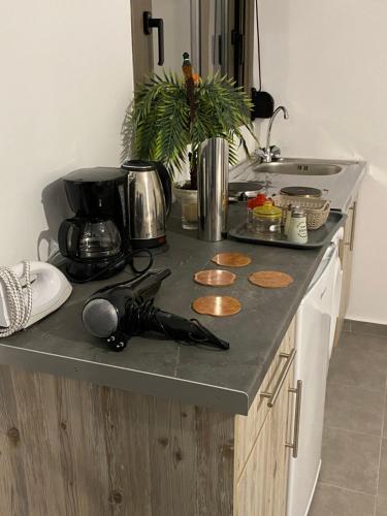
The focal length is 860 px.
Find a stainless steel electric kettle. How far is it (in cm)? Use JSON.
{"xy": [148, 202], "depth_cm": 215.4}
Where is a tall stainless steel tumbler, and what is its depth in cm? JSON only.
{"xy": [213, 189], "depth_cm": 222.4}
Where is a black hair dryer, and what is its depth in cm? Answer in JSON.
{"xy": [139, 315], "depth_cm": 173.3}
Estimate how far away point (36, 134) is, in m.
2.004
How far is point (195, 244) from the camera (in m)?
2.271
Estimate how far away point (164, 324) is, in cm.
172.7
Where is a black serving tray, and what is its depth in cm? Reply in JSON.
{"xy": [283, 239], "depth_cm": 226.2}
